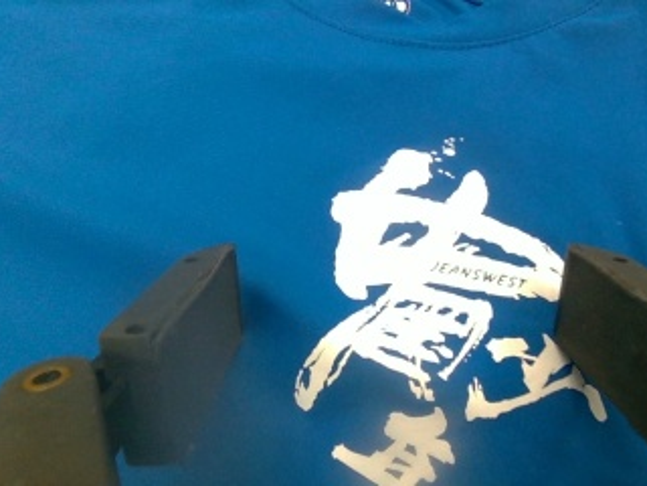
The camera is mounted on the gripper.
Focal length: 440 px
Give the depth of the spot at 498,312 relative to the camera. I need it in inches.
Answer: 4.0 in
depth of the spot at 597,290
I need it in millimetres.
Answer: 74 mm
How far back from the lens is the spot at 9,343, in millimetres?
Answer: 109 mm
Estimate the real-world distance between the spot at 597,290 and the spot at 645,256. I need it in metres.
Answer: 0.045 m
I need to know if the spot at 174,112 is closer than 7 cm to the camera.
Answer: no
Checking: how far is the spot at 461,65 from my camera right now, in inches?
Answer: 5.3 in
